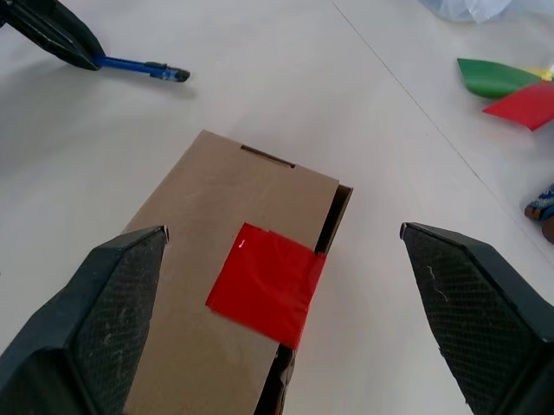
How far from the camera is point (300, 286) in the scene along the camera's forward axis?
15.4 centimetres

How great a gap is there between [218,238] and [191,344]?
2.01 inches

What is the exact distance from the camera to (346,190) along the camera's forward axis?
192 mm

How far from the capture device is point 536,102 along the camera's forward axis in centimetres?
32.8

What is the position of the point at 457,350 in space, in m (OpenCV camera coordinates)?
(0.041, 0.032, 0.073)

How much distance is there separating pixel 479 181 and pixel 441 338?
0.866ft

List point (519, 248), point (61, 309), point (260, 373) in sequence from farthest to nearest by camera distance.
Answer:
point (519, 248) → point (260, 373) → point (61, 309)

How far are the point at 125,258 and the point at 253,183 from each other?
121 mm

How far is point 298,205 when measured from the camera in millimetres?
182

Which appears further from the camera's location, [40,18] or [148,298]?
[40,18]

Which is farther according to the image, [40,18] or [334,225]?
[40,18]

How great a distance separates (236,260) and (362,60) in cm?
32.6

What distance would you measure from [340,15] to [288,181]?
1.185 feet

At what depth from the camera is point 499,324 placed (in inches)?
2.41

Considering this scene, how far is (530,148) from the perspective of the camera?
330 mm

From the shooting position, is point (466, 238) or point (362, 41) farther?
point (362, 41)

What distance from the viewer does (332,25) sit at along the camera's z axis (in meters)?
0.430

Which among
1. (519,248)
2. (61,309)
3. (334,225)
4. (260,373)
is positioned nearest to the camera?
(61,309)

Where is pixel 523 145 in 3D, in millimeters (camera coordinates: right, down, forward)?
(250, -59, 331)

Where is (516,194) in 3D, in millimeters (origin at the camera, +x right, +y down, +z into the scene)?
(215, -10, 292)

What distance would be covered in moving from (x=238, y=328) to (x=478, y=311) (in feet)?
0.315

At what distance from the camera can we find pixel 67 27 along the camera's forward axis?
28.8 cm

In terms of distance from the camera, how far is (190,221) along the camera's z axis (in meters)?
0.171
